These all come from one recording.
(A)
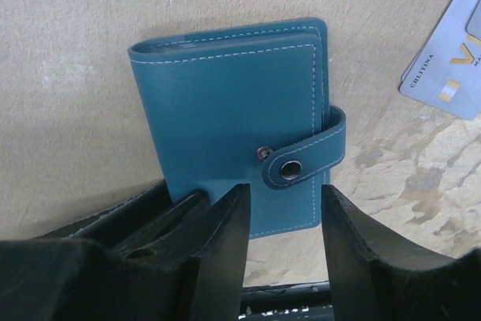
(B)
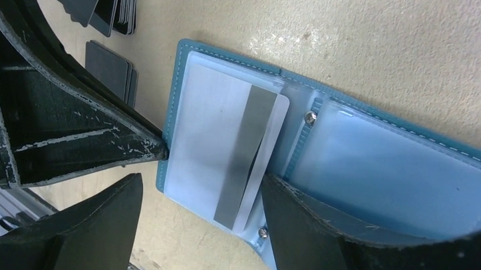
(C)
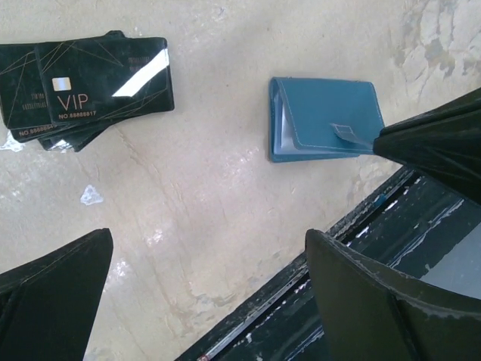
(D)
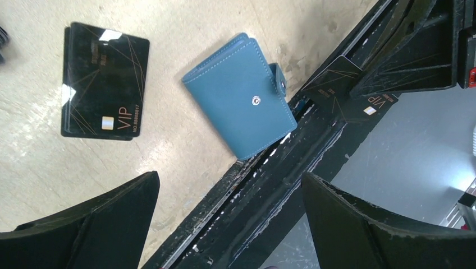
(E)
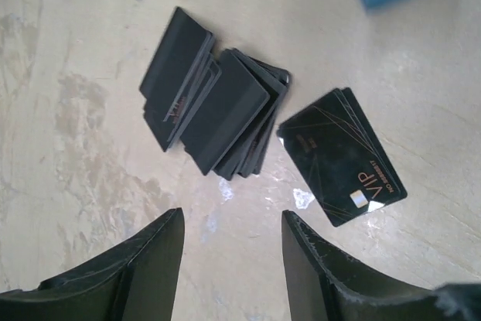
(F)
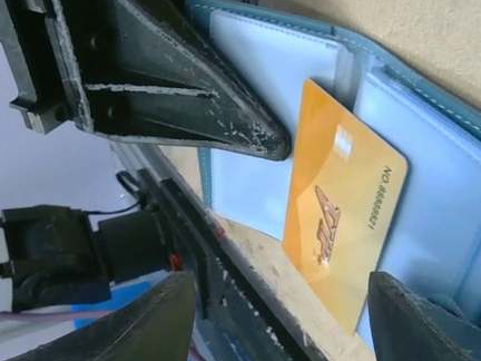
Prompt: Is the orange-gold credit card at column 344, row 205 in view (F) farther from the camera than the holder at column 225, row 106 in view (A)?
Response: Yep

